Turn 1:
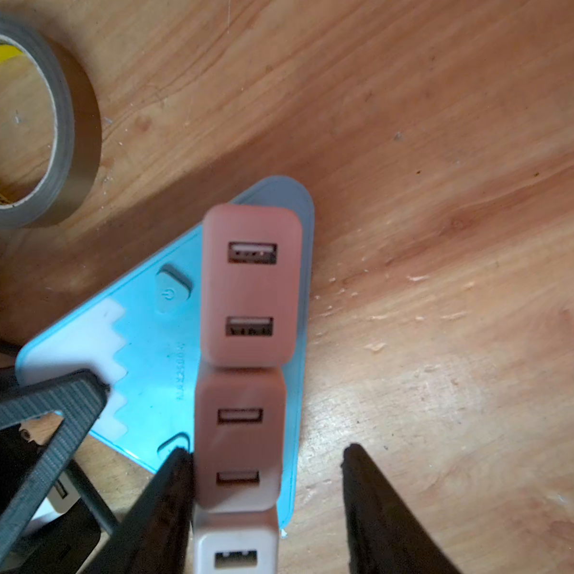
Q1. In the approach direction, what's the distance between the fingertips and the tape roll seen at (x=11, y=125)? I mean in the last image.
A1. The forward distance from the fingertips along the approach axis to the tape roll seen at (x=11, y=125) is 138 mm.

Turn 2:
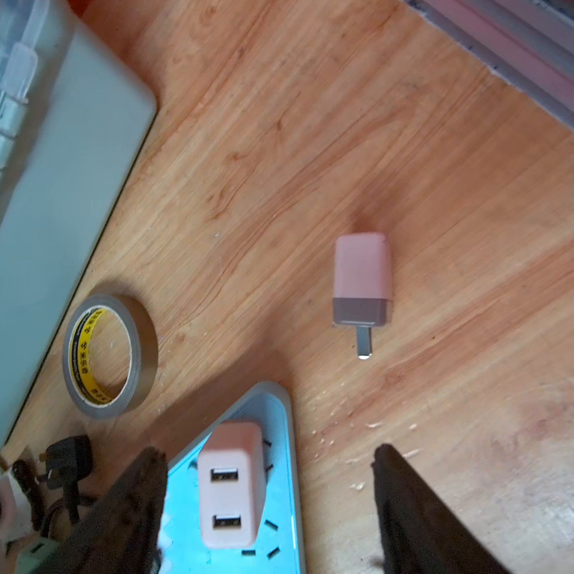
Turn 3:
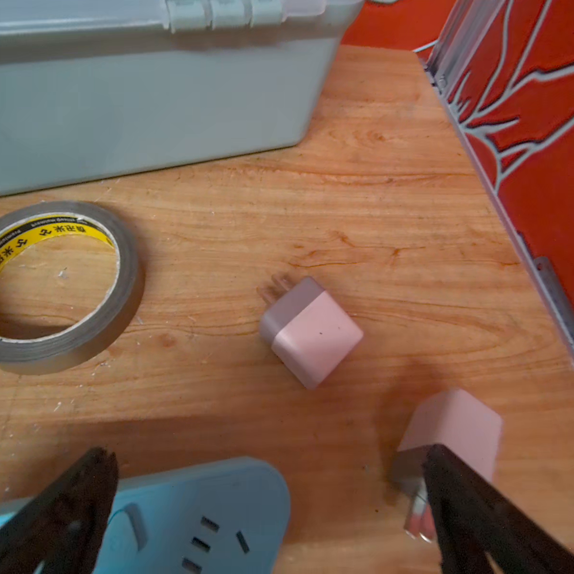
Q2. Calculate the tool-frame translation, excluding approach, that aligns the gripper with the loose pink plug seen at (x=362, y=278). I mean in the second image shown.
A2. Centering the claw on the loose pink plug seen at (x=362, y=278) means moving it 47 mm right and 16 mm up.

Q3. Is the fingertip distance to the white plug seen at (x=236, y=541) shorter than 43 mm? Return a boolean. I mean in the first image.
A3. True

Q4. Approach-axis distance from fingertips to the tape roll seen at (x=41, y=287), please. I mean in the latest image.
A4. Measured along the approach axis, the fingertips are short of the tape roll seen at (x=41, y=287) by 108 mm.

